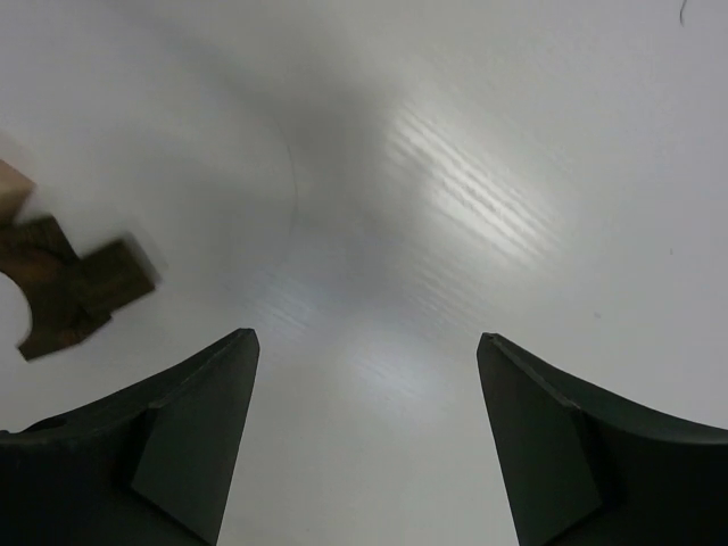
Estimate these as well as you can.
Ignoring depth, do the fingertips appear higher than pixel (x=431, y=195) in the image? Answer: No.
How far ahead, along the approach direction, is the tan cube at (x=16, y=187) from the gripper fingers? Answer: Estimated 3.3 inches.
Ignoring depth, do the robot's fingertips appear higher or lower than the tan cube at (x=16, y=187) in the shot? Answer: In the shot, the robot's fingertips appear lower than the tan cube at (x=16, y=187).
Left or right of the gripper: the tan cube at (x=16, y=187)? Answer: I'm going with left.
